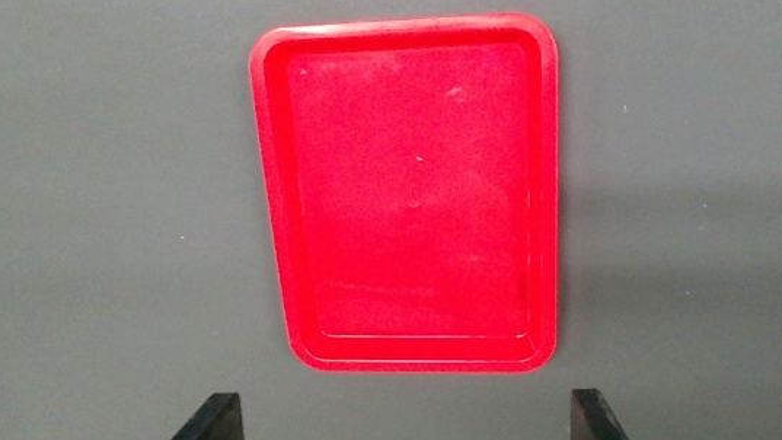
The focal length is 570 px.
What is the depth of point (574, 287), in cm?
54.8
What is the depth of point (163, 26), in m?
0.516
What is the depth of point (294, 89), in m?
0.520
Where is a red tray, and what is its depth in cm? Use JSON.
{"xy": [411, 195], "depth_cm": 53.8}
